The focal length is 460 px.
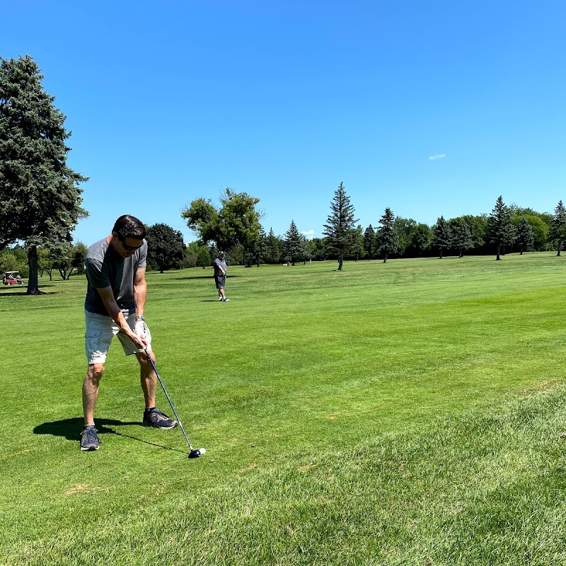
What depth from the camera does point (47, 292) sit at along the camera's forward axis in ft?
111

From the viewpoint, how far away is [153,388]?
5.24m

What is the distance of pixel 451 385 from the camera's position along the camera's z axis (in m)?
6.28

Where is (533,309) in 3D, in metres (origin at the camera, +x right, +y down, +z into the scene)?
(7.72, 0.82, 14.28)

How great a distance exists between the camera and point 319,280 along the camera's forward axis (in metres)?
38.6

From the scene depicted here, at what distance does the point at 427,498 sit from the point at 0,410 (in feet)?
17.1

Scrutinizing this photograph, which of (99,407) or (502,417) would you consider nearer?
(502,417)

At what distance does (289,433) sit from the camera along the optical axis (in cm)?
467

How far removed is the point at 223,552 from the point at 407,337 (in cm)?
793

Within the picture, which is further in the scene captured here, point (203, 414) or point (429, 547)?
point (203, 414)

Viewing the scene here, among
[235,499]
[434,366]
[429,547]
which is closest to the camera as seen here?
[429,547]

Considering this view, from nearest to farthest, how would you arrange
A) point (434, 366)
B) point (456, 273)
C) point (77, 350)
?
point (434, 366), point (77, 350), point (456, 273)

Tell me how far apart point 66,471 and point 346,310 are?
12.8 metres

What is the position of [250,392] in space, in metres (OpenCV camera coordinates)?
(-0.44, 1.47, 6.20)

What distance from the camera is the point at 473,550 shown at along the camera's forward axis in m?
2.78

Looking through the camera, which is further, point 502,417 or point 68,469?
point 502,417

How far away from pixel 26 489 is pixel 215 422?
191 cm

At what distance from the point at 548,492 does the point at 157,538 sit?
9.06 feet

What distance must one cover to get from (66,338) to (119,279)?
7.78 m

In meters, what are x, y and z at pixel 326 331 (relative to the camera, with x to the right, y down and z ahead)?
(1.07, 1.19, 11.38)

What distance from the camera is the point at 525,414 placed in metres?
4.94

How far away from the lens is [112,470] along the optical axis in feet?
13.0

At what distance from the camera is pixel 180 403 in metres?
5.83
